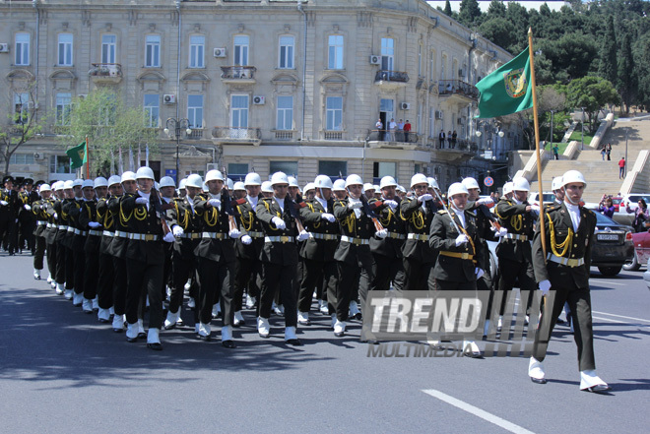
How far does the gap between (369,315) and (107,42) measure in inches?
1527

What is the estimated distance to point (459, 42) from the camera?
172ft

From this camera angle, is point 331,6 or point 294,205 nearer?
point 294,205

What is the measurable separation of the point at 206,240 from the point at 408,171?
36.3 meters

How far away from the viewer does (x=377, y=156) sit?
44.3m

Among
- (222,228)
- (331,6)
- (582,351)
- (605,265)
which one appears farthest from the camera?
(331,6)

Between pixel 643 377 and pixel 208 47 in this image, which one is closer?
pixel 643 377

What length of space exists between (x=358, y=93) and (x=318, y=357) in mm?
36504

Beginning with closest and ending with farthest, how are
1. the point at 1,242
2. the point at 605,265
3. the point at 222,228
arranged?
the point at 222,228
the point at 605,265
the point at 1,242

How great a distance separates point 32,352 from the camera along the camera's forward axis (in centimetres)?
860

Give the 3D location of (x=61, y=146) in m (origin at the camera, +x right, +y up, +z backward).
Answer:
(-16.09, 4.33, -44.97)

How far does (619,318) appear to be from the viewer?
1191 cm

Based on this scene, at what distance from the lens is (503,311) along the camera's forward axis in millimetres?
10781

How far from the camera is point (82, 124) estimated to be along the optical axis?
4122 centimetres

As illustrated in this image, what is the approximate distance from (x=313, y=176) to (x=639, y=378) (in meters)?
37.2

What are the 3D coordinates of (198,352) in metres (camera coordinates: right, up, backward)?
(-1.54, -1.65, -8.94)

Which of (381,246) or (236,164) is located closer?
(381,246)

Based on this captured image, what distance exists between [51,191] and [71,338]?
8.15 meters

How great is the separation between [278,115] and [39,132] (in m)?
14.6

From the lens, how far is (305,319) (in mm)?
11320

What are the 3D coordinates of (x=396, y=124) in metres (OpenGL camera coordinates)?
(4.28, 5.56, -44.19)

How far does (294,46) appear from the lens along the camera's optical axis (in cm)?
4406

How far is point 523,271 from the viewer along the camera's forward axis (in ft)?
34.7
